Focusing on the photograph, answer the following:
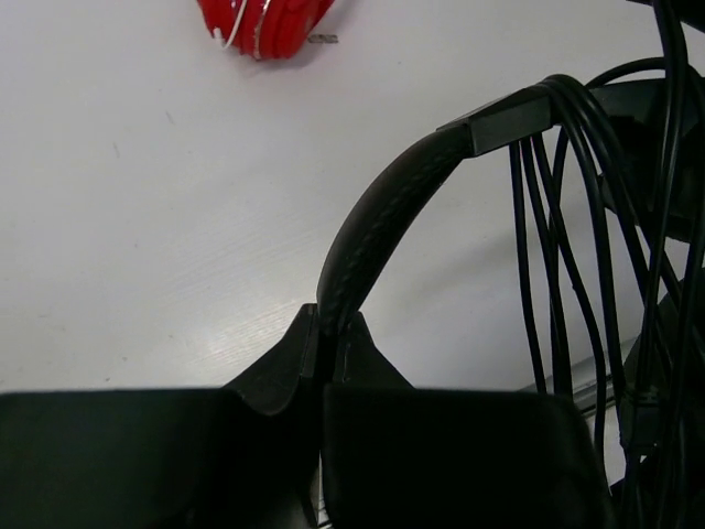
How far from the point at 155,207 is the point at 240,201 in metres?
0.087

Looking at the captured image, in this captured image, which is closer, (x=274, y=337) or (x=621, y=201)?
(x=621, y=201)

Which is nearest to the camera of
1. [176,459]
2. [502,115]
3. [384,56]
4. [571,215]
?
[176,459]

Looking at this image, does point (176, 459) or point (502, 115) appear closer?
point (176, 459)

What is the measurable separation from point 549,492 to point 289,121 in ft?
1.426

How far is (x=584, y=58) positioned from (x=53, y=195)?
54.3cm

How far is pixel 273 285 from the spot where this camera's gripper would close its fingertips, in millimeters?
270

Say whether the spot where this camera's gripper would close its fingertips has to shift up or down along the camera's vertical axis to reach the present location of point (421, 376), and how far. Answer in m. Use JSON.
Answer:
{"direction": "down", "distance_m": 0.081}

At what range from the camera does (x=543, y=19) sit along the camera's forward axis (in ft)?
1.362

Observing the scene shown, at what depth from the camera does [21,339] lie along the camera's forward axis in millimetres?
425

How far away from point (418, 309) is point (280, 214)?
15.8cm

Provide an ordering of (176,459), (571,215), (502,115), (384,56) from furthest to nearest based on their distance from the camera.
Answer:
(384,56), (571,215), (502,115), (176,459)

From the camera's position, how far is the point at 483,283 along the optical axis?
39.4cm

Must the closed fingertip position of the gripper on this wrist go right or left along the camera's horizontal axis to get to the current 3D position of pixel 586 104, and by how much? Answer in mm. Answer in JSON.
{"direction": "right", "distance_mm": 66}

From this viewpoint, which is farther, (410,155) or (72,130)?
(72,130)

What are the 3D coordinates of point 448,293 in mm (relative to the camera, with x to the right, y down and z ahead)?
(88, 23, 396)

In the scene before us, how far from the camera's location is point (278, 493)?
6.2 centimetres

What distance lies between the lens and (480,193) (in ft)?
1.322

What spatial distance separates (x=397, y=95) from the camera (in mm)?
420

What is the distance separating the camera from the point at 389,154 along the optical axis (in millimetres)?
414

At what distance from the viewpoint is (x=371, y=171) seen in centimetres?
41.4

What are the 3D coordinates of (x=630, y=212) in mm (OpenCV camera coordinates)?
(73, -15, 113)

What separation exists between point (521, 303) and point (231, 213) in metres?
0.284

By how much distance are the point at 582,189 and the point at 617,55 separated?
0.443ft

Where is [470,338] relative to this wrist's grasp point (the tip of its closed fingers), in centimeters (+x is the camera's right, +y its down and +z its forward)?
(11.3, 4.7, 24.1)

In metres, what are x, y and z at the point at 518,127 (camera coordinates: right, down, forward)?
(0.043, -0.036, 0.111)

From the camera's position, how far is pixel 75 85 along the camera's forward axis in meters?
0.451
